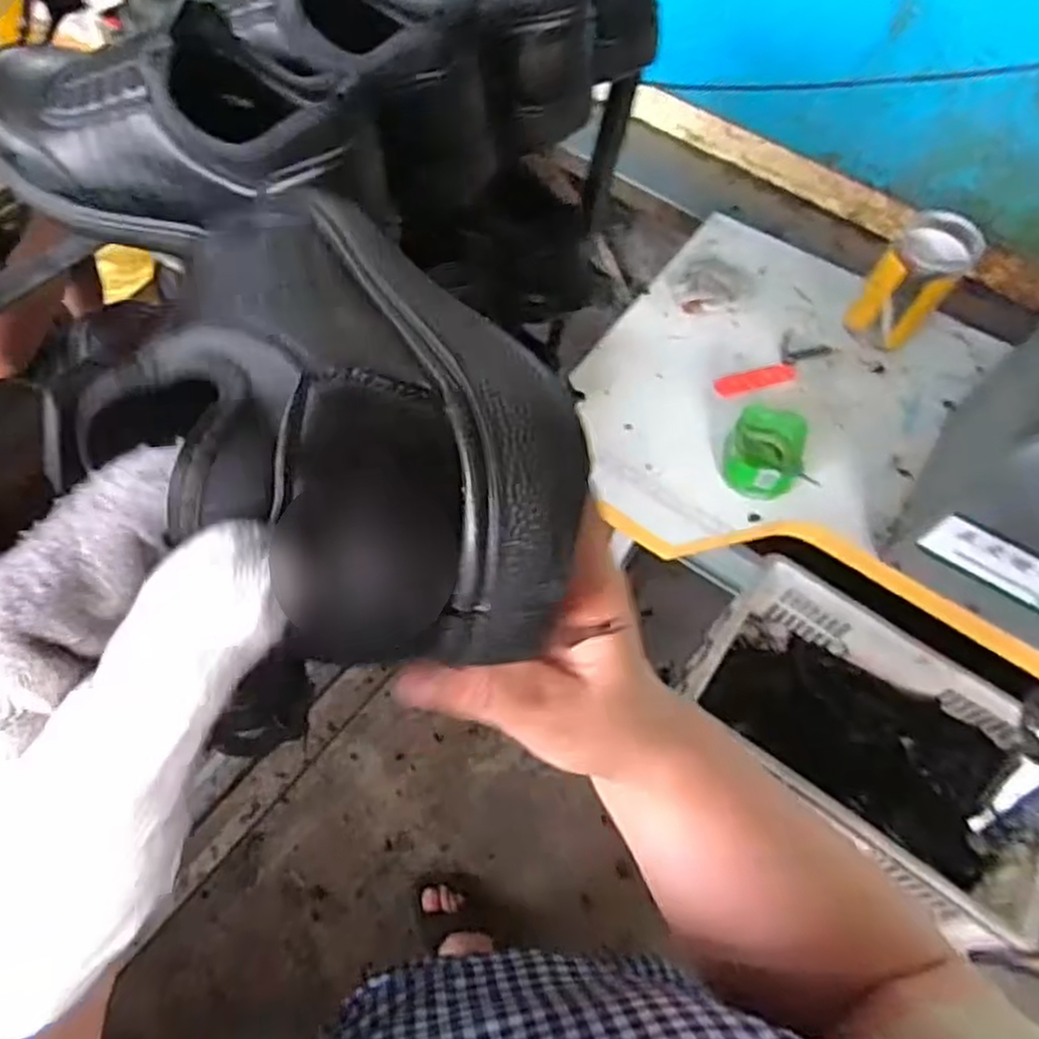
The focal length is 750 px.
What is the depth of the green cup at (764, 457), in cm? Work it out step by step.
Edge pixels: (763, 402), (763, 500)
Physical size ≈ 11.7 cm
Size in pixels = 500 - 402 = 98 px
Distance = focal length * physical size / size in pixels = 750 * 11.7 / 98 = 89.5 cm
